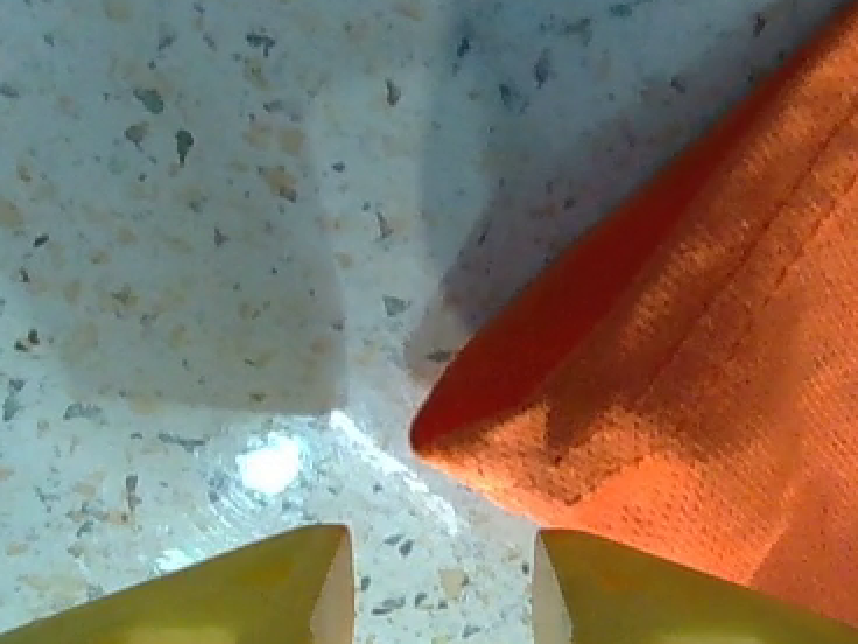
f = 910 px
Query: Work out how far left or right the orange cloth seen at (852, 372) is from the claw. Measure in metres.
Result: About 0.05 m to the right.
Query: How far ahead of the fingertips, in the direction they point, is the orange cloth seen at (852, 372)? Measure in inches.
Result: The orange cloth seen at (852, 372) is 1 in ahead.
